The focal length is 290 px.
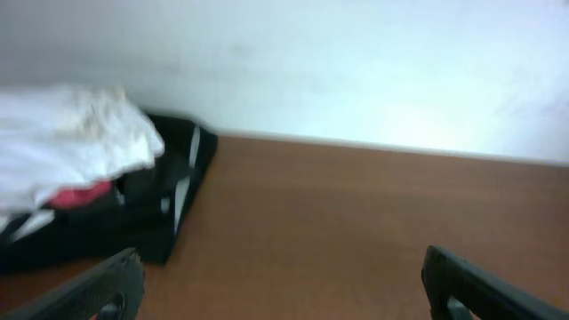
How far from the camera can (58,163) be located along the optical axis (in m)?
0.307

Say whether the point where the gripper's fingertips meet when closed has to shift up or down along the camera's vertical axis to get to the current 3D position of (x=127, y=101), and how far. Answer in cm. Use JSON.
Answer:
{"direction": "up", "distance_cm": 11.9}

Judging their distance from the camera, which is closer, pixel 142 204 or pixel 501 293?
pixel 501 293

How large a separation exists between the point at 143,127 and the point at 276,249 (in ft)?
0.791

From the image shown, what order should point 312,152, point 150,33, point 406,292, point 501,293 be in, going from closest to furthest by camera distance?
point 501,293
point 406,292
point 150,33
point 312,152

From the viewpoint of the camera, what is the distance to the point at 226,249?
0.387 metres

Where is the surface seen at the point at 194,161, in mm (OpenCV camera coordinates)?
(-142, 1, 445)

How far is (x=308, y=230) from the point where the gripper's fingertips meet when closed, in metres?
0.347

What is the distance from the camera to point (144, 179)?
1.119ft

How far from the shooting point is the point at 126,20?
463 millimetres

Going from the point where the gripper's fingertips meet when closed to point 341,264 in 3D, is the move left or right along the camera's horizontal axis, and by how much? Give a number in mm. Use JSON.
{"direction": "right", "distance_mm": 77}

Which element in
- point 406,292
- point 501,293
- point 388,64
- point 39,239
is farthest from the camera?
point 388,64

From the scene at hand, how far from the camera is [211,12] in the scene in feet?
1.521

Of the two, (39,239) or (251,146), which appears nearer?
(39,239)

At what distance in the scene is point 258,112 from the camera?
57.7cm

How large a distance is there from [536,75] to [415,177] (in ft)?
1.002

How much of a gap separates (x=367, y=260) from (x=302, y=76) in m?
0.336

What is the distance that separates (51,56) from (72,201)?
1.079 ft

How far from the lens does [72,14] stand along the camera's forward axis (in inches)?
17.89

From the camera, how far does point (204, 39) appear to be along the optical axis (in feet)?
1.598

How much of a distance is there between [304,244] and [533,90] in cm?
56.6

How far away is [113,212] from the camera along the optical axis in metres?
0.333

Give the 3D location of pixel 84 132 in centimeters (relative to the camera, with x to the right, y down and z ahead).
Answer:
(-24.9, -3.4, 35.2)

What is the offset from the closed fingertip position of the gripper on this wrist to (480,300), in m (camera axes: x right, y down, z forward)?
(0.048, 0.000, -0.026)

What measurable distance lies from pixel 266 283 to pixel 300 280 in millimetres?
45

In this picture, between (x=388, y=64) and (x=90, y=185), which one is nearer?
(x=90, y=185)

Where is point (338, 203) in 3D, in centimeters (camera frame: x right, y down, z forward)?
(8.8, 7.2, 48.7)
